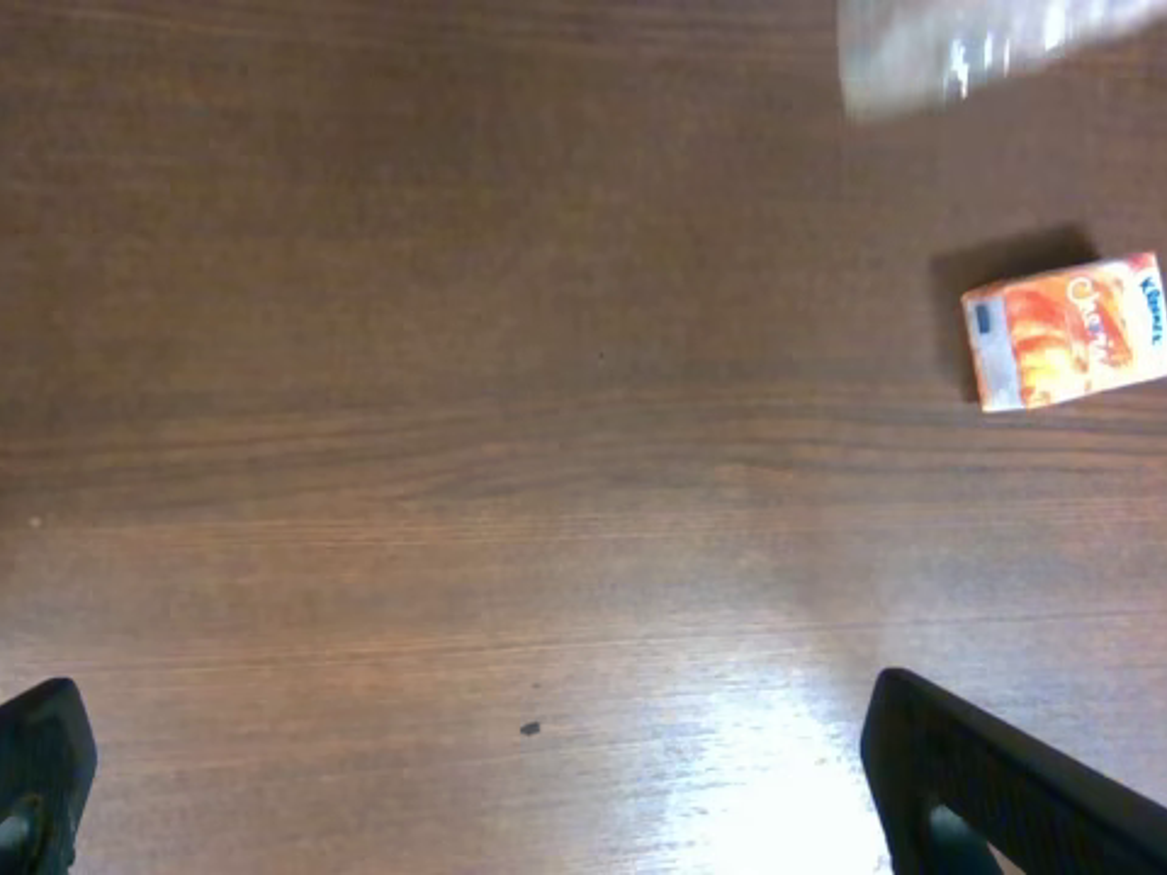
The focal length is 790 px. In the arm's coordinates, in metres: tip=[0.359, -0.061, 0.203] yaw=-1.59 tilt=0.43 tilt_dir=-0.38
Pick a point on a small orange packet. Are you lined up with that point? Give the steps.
Small orange packet: pixel (1068, 326)
Going straight down, the gripper lands at: (391, 495)
Gap right in the picture ≈ 0.272 m
Gap up in the picture ≈ 0.071 m
Picture right, in the arm's axes = (cos(yaw), sin(yaw)) = (cos(-1.59), sin(-1.59)) = (-0.019, -1.000)
Picture up, in the arm's axes = (-sin(yaw), cos(yaw)) = (1.000, -0.019)
Move = gap right × picture right + gap up × picture up = 0.272 × (-0.019, -1.000) + 0.071 × (1.000, -0.019) = (0.066, -0.273) m
New position = tip + move = (0.359, -0.061) + (0.066, -0.273) = (0.425, -0.334) m
Length of the move = √(0.066² + (-0.273)²) = 0.281 m
Lined up (within 0.02 m)? 0.281 ≥ 0.02, so no
